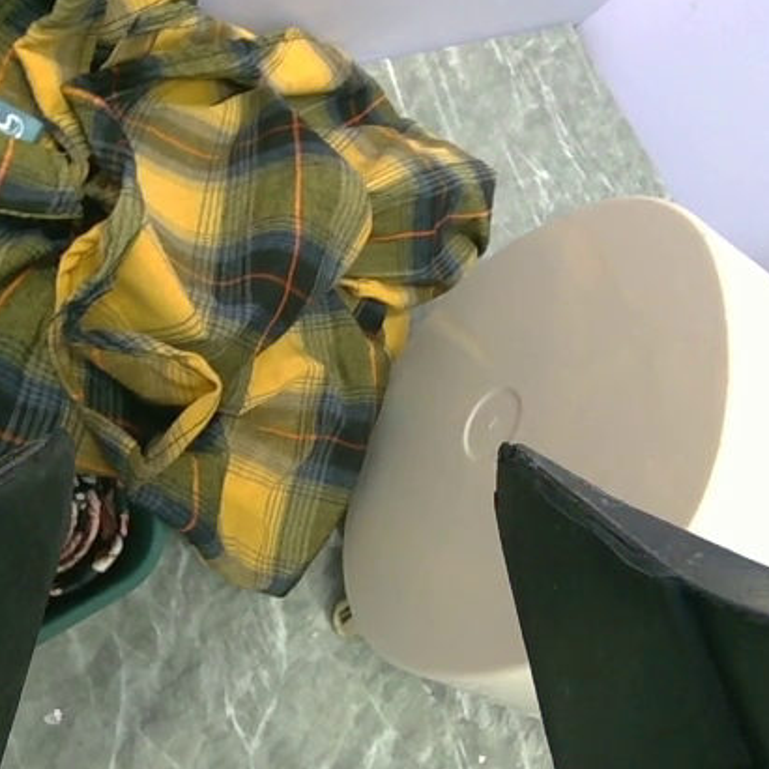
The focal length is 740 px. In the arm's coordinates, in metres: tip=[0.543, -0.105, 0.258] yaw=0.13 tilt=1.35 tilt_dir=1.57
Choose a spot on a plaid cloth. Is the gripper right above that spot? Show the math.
Plaid cloth: pixel (184, 279)
Where the gripper would land: (78, 569)
Gap right in the picture ≈ 0.016 m
Gap up in the picture ≈ 0.112 m
Picture right, in the arm's axes = (cos(yaw), sin(yaw)) = (cos(0.13), sin(0.13)) = (0.992, 0.130)
Picture up, in the arm's axes = (-sin(yaw), cos(yaw)) = (-0.130, 0.992)
Move = gap right · picture right + gap up · picture up = 0.016 · (0.992, 0.130) + 0.112 · (-0.130, 0.992) = (0.001, 0.113) m
Target = tip + move = (0.543, -0.105) + (0.001, 0.113) = (0.544, 0.008) m
Distance to move = √(0.001² + 0.113²) = 0.113 m
Lined up (within 0.02 m)? 0.113 ≥ 0.02, so no
